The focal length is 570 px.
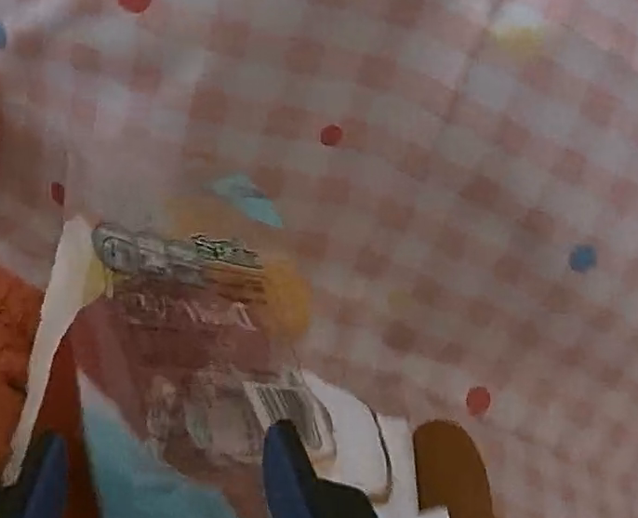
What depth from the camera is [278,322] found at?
7.74 inches

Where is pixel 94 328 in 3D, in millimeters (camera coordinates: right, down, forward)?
(-54, 17, 131)

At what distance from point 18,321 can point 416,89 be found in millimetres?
169

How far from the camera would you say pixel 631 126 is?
216 mm

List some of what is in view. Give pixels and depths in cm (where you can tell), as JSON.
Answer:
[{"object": "pink checked cloth", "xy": [442, 49], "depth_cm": 21.0}, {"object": "crumpled clear snack wrapper", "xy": [200, 349]}]

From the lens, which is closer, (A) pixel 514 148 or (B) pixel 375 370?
(A) pixel 514 148

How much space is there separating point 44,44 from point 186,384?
17.2 cm

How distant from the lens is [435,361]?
293 millimetres

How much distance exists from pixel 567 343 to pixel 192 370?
0.210 metres

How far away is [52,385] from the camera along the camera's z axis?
116 mm

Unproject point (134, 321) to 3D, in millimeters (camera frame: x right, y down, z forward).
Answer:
(-47, 16, 142)

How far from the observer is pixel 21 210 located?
0.267 metres

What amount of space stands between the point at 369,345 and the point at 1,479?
0.206 meters

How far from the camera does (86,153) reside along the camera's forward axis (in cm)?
24.7

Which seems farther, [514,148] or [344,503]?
[514,148]

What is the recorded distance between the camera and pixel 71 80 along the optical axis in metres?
0.228

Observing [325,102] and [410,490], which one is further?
[325,102]

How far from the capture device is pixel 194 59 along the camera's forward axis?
0.210 m
